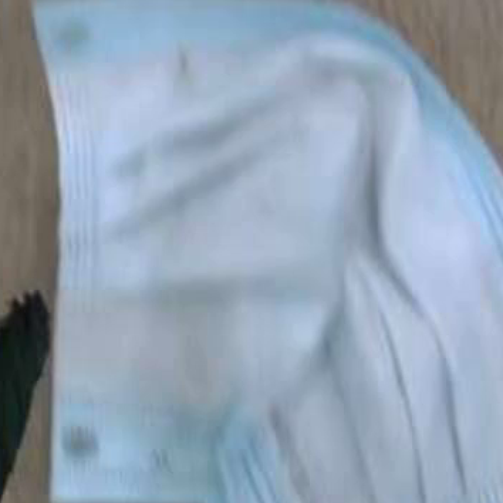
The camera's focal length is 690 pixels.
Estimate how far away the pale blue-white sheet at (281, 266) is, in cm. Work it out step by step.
Physical size ~ 10.1 cm
Edge pixels: (51, 417), (480, 136)
Size in the image = sqrt((480 - 51)**2 + (417 - 136)**2) = 513 px
Depth = focal length * physical size / size in the image = 690 * 10.1 / 513 = 13.6 cm
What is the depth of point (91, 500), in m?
0.138
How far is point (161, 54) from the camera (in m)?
0.143
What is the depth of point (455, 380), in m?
0.146
